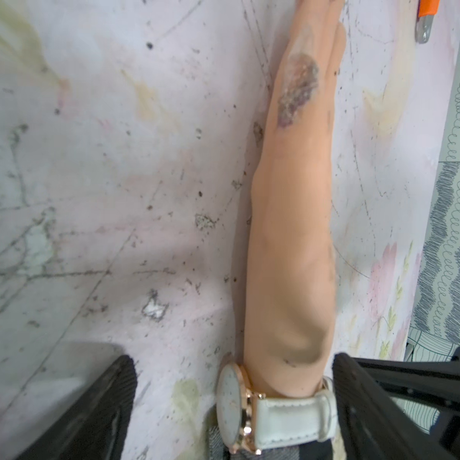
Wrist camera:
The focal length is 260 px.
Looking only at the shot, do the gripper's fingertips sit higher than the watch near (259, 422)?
yes
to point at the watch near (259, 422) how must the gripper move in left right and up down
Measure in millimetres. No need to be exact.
right by 10 mm and down by 20 mm
